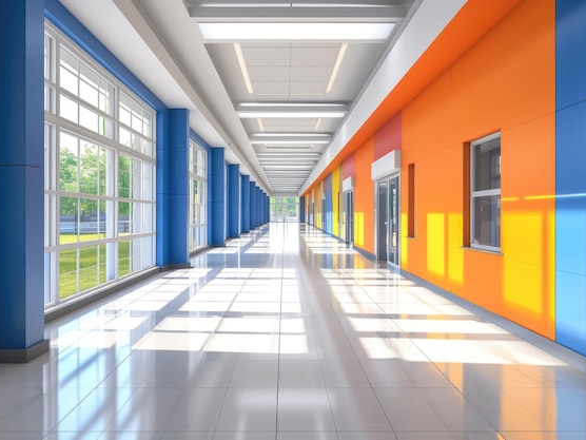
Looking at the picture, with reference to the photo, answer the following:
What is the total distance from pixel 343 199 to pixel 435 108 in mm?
14140

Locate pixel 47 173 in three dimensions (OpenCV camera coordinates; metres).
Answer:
(-3.74, -0.71, 6.39)

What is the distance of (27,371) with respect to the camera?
4.32 m

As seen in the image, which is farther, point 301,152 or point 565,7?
point 301,152

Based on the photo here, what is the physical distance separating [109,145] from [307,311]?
5.09 metres

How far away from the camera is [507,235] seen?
242 inches

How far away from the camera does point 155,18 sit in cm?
745

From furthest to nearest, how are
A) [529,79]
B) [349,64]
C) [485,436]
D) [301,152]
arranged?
[301,152], [349,64], [529,79], [485,436]

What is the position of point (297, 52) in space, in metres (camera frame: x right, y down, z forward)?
(0.10, -3.83, 9.68)

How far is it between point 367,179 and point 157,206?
26.8ft

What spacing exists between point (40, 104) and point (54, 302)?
3.19 metres

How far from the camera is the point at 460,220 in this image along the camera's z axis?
7.79m

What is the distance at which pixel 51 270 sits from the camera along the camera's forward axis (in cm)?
645

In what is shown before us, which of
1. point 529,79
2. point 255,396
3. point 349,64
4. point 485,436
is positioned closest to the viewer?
point 485,436

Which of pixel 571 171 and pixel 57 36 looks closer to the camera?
pixel 571 171

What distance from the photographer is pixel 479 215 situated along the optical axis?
24.5 feet

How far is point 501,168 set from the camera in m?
6.37

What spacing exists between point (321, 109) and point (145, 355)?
11167mm

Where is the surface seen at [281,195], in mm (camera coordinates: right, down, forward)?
(-1853, -3998, 69852)

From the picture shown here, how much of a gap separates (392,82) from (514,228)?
4511 mm

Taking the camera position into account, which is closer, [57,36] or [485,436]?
[485,436]

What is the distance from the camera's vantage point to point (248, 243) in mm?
22862

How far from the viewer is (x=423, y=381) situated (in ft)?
13.7
